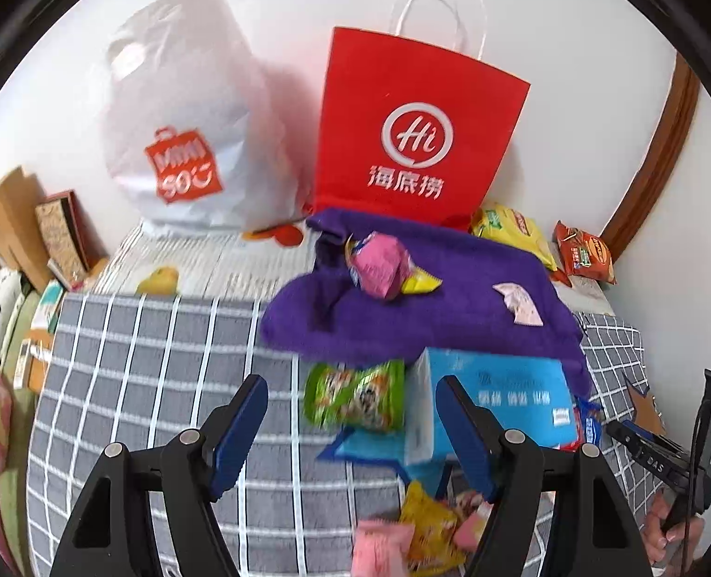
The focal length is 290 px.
> How far into the scene is point (x=234, y=302), counting from the camera? I need it in centimeters. Return JSON.
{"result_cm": 26.4}
> How far into the scene is point (x=522, y=313), counting from the camera? I need it in centimeters. Return JSON.
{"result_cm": 31.3}
> How far into the scene is point (x=448, y=187), counting from the camera? I need it in centimeters. Return JSON.
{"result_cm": 33.7}
> How far into the scene is point (x=531, y=346), counting from the camera? I need it in centimeters. Return JSON.
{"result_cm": 29.1}
